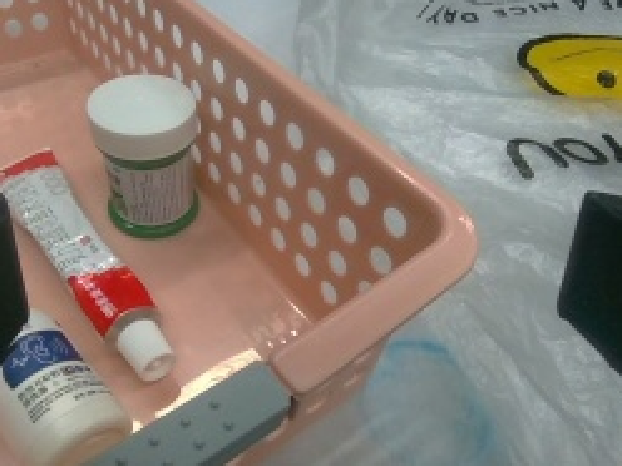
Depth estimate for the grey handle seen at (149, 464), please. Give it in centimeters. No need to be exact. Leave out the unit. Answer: 9
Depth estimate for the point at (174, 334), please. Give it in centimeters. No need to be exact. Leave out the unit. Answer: 20
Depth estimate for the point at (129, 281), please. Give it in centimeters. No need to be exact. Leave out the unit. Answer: 19
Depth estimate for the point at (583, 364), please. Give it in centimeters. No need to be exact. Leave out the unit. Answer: 21
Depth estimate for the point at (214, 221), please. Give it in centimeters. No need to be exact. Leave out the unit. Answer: 23
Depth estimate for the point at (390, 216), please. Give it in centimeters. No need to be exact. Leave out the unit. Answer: 15
